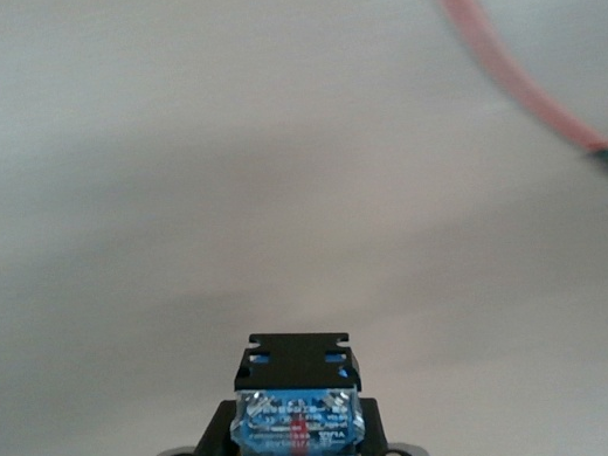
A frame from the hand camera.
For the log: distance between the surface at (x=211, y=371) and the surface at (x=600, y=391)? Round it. 23 centimetres
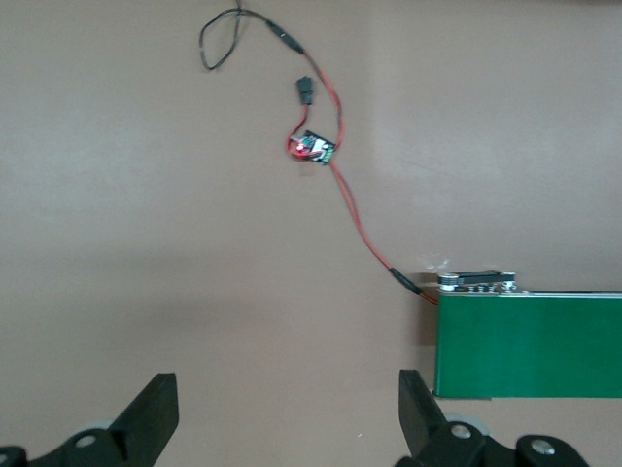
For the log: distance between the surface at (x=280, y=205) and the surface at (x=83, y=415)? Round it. 46 centimetres
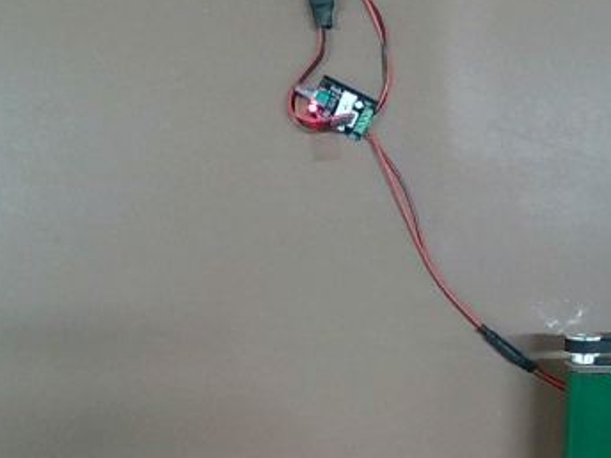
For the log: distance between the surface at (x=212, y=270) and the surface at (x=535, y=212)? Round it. 27 centimetres
